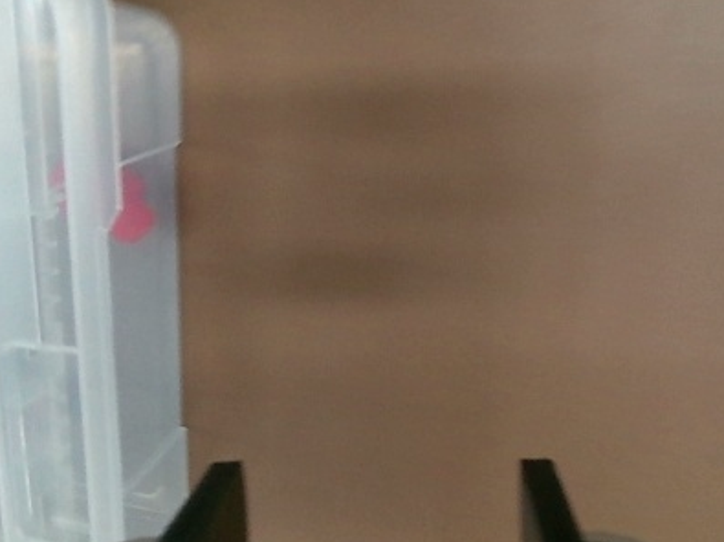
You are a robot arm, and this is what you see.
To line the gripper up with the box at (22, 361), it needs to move 16.1 cm to the left.
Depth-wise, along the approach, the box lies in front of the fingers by 13.8 cm.
